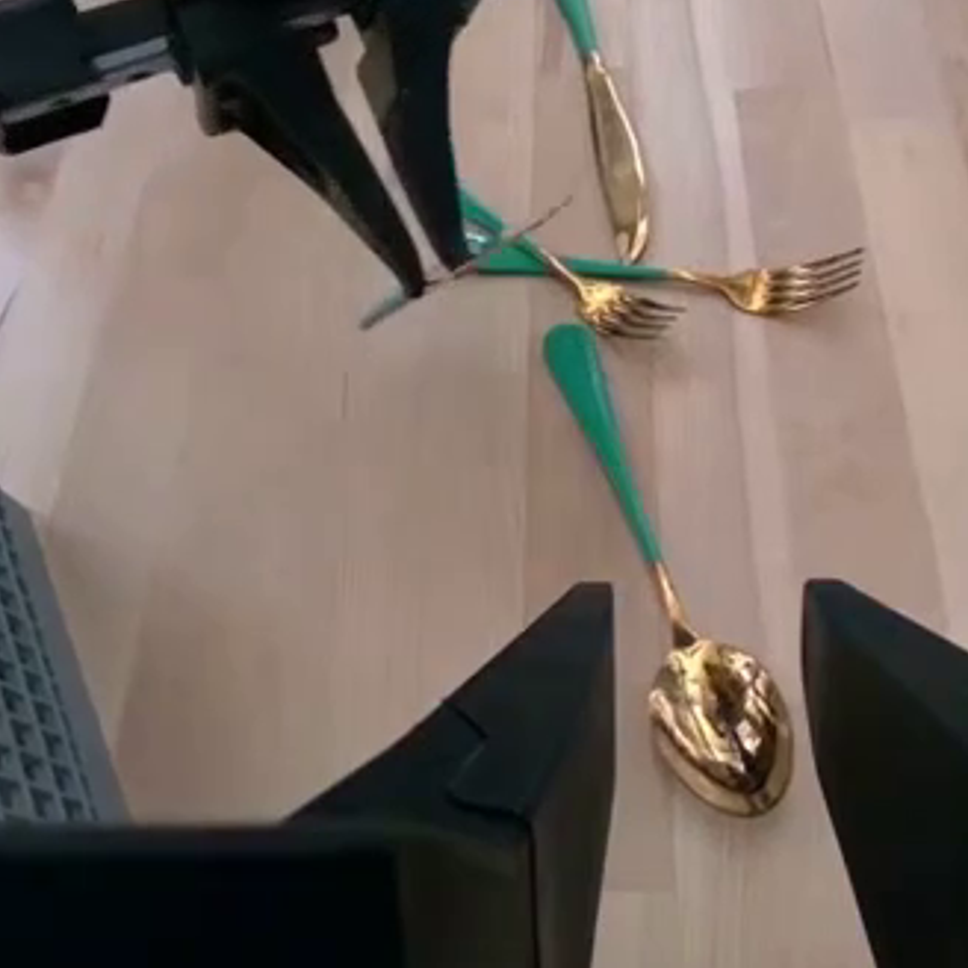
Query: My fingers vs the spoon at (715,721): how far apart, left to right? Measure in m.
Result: Right 0.019 m
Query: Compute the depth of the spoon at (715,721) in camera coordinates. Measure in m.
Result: 0.290 m
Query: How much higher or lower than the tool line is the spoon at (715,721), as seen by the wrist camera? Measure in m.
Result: Down 0.117 m
